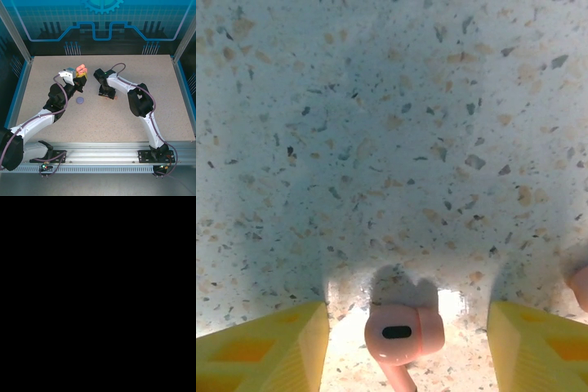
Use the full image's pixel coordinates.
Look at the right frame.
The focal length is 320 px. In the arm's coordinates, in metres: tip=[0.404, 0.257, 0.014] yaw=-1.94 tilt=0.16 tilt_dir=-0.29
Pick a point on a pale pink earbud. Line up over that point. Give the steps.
Pale pink earbud: at (403, 333)
Where the gripper would land: (407, 317)
Offset right in the picture ≈ -0.001 m
Offset up in the picture ≈ 0.004 m
Picture right, in the arm's axes = (cos(yaw), sin(yaw)) = (cos(-1.94), sin(-1.94)) = (-0.361, -0.933)
Picture up, in the arm's axes = (-sin(yaw), cos(yaw)) = (0.933, -0.361)
Move = offset right * picture right + offset up * picture up = -0.001 * (-0.361, -0.933) + 0.004 * (0.933, -0.361) = (0.004, -0.001) m
Goal = tip + move = (0.404, 0.257) + (0.004, -0.001) = (0.408, 0.256) m
Distance to move = sqrt(0.004^2 + (-0.001)^2) = 0.004 m
Already lined up (within 0.02 m)? 0.004 < 0.02, so yes
